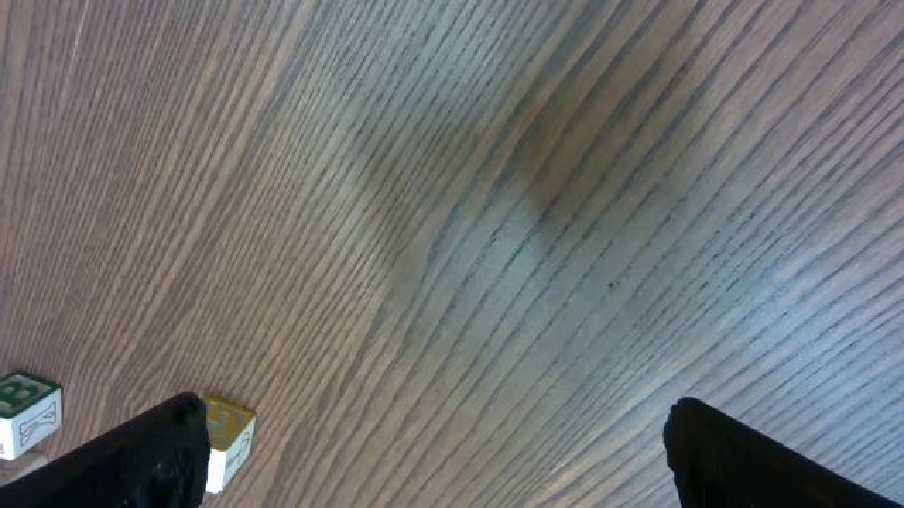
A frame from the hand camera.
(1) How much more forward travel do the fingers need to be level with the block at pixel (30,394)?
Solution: 0.127 metres
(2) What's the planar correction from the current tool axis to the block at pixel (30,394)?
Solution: left by 0.238 metres, down by 0.109 metres
